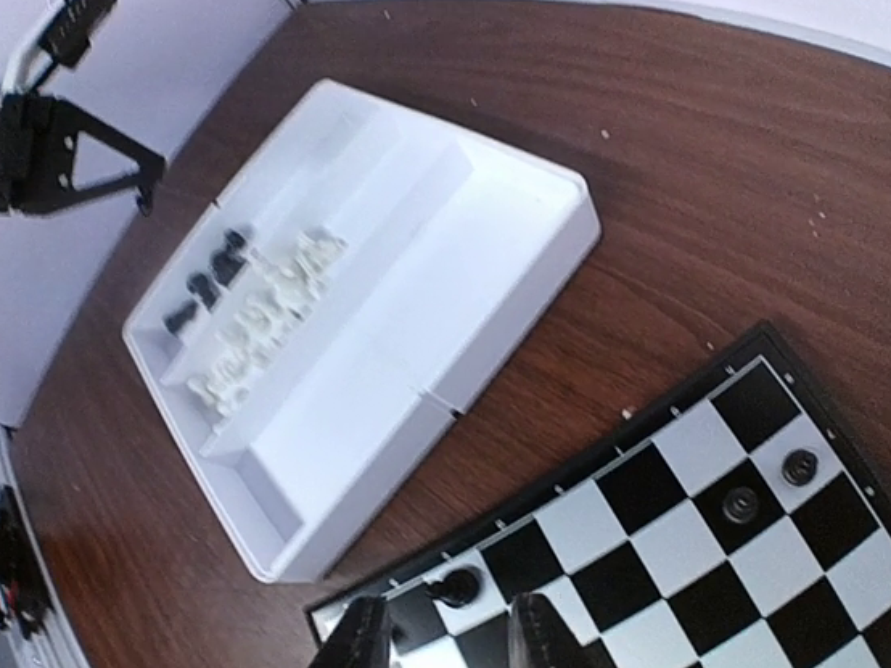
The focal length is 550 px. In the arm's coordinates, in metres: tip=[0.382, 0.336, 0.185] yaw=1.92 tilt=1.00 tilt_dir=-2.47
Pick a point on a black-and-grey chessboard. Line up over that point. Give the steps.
Black-and-grey chessboard: at (803, 610)
Going straight down, the gripper lands at: (603, 603)
Offset right in the picture ~ 0.086 m
Offset up in the picture ~ -0.018 m
Picture right, in the arm's axes = (cos(yaw), sin(yaw)) = (cos(1.92), sin(1.92)) = (-0.342, 0.940)
Picture up, in the arm's axes = (-sin(yaw), cos(yaw)) = (-0.940, -0.342)
Move = offset right * picture right + offset up * picture up = 0.086 * (-0.342, 0.940) + (-0.018) * (-0.940, -0.342) = (-0.012, 0.087) m
New position = tip + move = (0.382, 0.336) + (-0.012, 0.087) = (0.370, 0.423) m
Distance to move = sqrt((-0.012)**2 + 0.087**2) = 0.088 m
Lined up to begin with (within 0.02 m)? 0.088 >= 0.02, so no
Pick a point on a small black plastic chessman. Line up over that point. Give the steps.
Small black plastic chessman: at (459, 589)
Going straight down, the gripper lands at: (603, 603)
Offset right in the picture ~ -0.063 m
Offset up in the picture ~ 0.010 m
Picture right, in the arm's axes = (cos(yaw), sin(yaw)) = (cos(1.92), sin(1.92)) = (-0.342, 0.940)
Picture up, in the arm's axes = (-sin(yaw), cos(yaw)) = (-0.940, -0.342)
Move = offset right * picture right + offset up * picture up = -0.063 * (-0.342, 0.940) + 0.010 * (-0.940, -0.342) = (0.012, -0.063) m
New position = tip + move = (0.382, 0.336) + (0.012, -0.063) = (0.394, 0.273) m
Distance to move = sqrt(0.012**2 + (-0.063)**2) = 0.064 m
Lined up to begin with (within 0.02 m)? 0.064 >= 0.02, so no
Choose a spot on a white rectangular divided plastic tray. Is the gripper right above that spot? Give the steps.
White rectangular divided plastic tray: at (427, 237)
Going straight down, the gripper lands at: (603, 603)
Offset right in the picture ~ -0.085 m
Offset up in the picture ~ 0.223 m
Picture right, in the arm's axes = (cos(yaw), sin(yaw)) = (cos(1.92), sin(1.92)) = (-0.342, 0.940)
Picture up, in the arm's axes = (-sin(yaw), cos(yaw)) = (-0.940, -0.342)
Move = offset right * picture right + offset up * picture up = -0.085 * (-0.342, 0.940) + 0.223 * (-0.940, -0.342) = (-0.181, -0.156) m
New position = tip + move = (0.382, 0.336) + (-0.181, -0.156) = (0.201, 0.180) m
Distance to move = sqrt((-0.181)**2 + (-0.156)**2) = 0.239 m
Lined up (within 0.02 m)? 0.239 >= 0.02, so no
